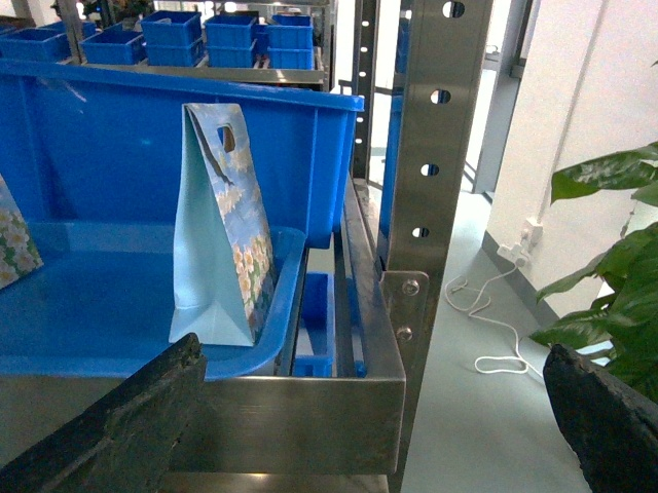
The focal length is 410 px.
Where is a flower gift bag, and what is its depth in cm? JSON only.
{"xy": [224, 276], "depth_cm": 26.7}
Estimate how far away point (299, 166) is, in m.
0.43
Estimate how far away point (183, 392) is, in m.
0.09
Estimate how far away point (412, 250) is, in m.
0.33
